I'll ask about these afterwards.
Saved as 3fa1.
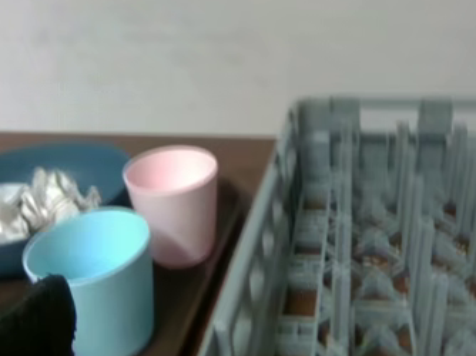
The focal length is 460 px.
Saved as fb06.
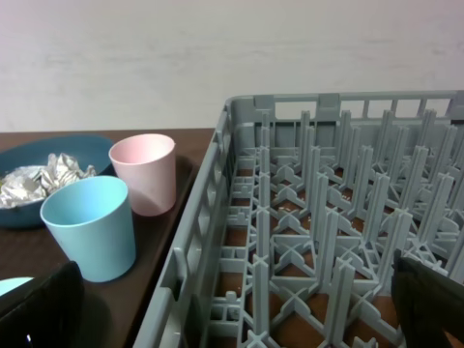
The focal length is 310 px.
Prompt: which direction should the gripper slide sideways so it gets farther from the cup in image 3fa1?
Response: right

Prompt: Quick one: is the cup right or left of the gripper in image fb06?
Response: left

